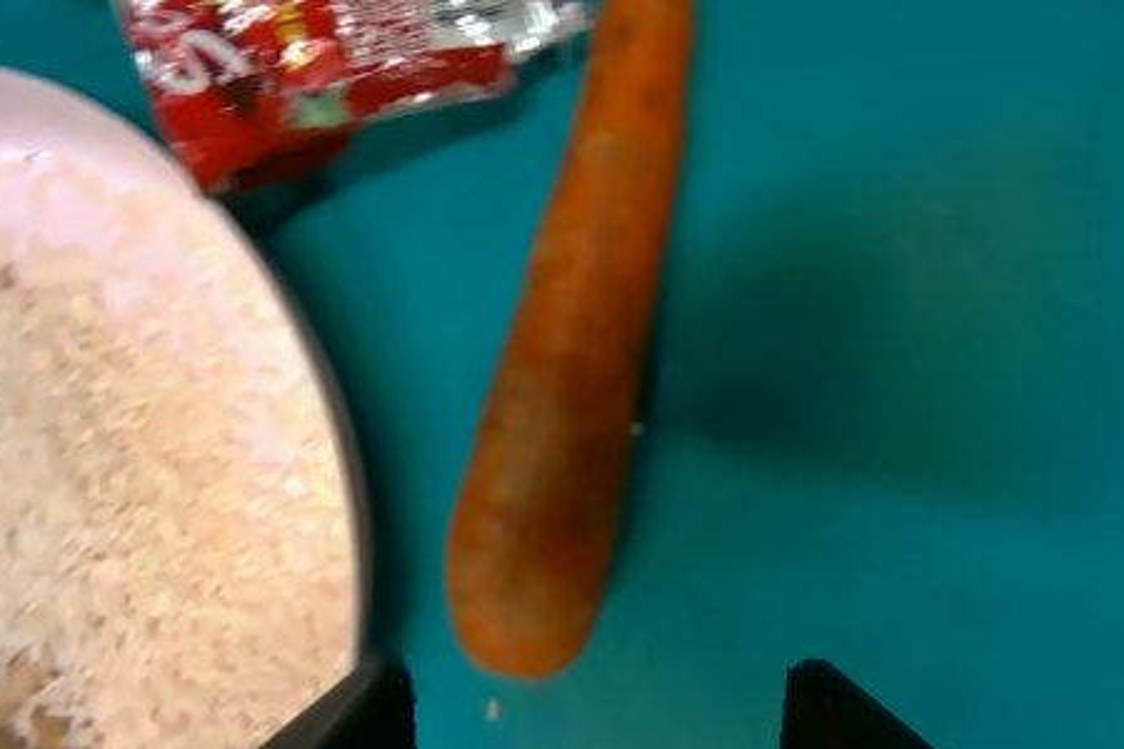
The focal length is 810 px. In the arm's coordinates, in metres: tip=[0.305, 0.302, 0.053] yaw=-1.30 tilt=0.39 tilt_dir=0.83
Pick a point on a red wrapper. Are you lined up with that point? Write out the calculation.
Red wrapper: at (293, 48)
Going straight down, the gripper lands at: (662, 564)
Offset right in the picture: about -0.057 m
Offset up in the picture: about 0.090 m
Picture right, in the arm's axes = (cos(yaw), sin(yaw)) = (cos(-1.30), sin(-1.30)) = (0.267, -0.964)
Picture up, in the arm's axes = (-sin(yaw), cos(yaw)) = (0.964, 0.267)
Move = offset right * picture right + offset up * picture up = -0.057 * (0.267, -0.964) + 0.090 * (0.964, 0.267) = (0.072, 0.079) m
Target = tip + move = (0.305, 0.302) + (0.072, 0.079) = (0.377, 0.381) m
Length of the move = sqrt(0.072^2 + 0.079^2) = 0.107 m
Lined up (within 0.02 m)? 0.107 >= 0.02, so no
